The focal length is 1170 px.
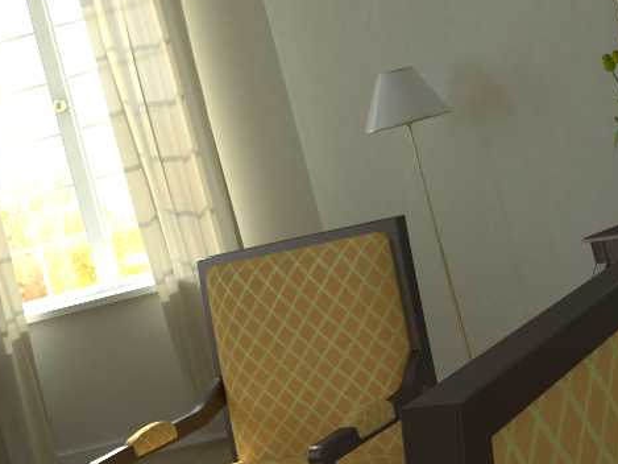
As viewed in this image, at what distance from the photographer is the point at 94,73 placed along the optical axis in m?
6.37

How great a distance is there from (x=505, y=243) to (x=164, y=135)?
183 cm

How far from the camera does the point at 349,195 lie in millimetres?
5795

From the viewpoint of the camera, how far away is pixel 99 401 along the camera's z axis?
6.19 meters

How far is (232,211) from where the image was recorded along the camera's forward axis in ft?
19.4

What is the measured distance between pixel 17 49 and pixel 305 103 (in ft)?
5.64

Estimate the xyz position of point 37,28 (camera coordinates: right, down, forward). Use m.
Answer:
(-1.50, -1.12, 6.34)

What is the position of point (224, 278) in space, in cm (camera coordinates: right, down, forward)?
(-23, 13, 316)

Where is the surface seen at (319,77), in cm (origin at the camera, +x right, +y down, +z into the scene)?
(5, -77, 575)

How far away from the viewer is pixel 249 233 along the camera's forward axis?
19.8ft

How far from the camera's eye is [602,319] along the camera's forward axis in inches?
42.7

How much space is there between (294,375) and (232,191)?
3.08 m

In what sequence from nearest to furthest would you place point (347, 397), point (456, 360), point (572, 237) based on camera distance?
point (347, 397)
point (572, 237)
point (456, 360)

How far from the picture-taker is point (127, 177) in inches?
232

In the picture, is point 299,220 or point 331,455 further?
point 299,220

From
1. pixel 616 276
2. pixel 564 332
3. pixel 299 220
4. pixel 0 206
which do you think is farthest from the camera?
pixel 0 206

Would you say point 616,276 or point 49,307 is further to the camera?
point 49,307

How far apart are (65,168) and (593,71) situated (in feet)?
10.2

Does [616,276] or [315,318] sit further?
[315,318]

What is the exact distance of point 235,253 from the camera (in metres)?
3.17

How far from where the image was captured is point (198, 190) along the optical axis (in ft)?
19.2

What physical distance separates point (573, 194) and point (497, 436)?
158 inches

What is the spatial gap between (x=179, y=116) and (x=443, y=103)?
1559 mm
